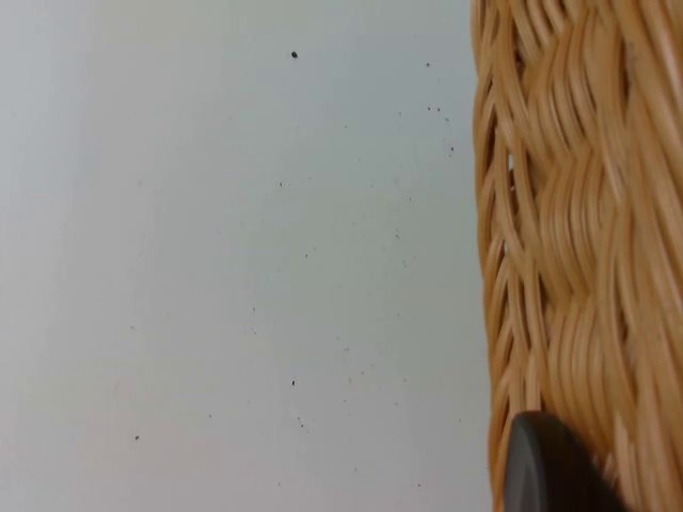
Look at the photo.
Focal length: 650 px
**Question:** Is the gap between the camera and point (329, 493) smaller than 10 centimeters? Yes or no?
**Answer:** no

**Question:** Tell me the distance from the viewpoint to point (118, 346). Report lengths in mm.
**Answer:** 214 millimeters

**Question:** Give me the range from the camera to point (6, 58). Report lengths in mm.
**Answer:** 221 millimeters

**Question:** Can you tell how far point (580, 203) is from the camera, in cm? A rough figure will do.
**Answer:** 11 centimeters

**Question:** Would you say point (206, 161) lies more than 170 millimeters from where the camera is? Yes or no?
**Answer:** yes

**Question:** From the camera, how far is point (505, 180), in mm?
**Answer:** 138 millimeters

